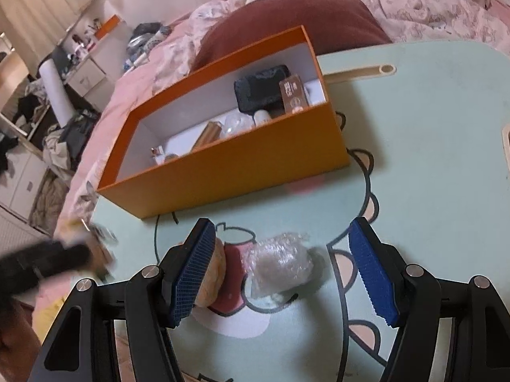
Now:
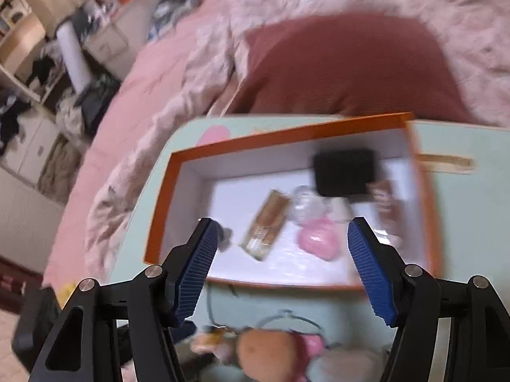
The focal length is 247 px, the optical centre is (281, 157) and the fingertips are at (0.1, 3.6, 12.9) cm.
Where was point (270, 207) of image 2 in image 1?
[205, 135]
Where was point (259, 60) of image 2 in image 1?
[205, 40]
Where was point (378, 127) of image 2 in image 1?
[285, 45]
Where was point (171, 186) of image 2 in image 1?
[128, 138]
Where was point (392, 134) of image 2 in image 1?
[297, 49]
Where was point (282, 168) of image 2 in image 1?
[220, 110]
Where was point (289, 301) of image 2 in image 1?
[223, 214]
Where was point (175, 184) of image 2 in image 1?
[131, 137]
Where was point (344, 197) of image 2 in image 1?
[264, 109]
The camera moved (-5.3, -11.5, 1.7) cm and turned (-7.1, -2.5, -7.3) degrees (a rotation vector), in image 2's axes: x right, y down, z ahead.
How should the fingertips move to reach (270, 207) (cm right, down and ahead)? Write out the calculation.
Match in image 1: (205, 135)
Lens distortion: small
With the camera's turn undone = (205, 135) rotated by (7.1, 2.5, 7.3) degrees = (221, 95)
Disparity in y = 95 - 207 = -112 px
Pixels from centre = 95 - 157 = -62 px
Depth = (focal length * move down - pixels from centre * move ahead) / disparity = (247 * (-11.5) - (-62) * 1.7) / (-112) = (-2840.5 - (-105.4)) / (-112) = -2735.1 / (-112) = 24.4 cm
Right of the camera = (x - centre x) * depth / focal length = (270 - 281) * 24.4 / 247 = -1.1 cm
Down from the camera = (y - centre y) * depth / focal length = (207 - 157) * 24.4 / 247 = 4.9 cm
From the fingertips = (right, down, depth) - fingertips = (-1.1, 4.9, 24.4) - (0.1, 3.6, 12.9) = (-1.2, 1.3, 11.5) cm
Between the fingers? no
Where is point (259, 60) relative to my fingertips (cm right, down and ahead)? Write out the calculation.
Match in image 1: (205, 40)
Lens distortion: too large to triangulate
Depth ~ 31.8 cm
Right of the camera ~ -3.1 cm
Down from the camera ~ -13.4 cm
From the fingertips = (right, down, depth) - fingertips = (-3.1, -13.4, 31.8) - (0.1, 3.6, 12.9) = (-3.2, -17.0, 18.9) cm
Between the fingers? no
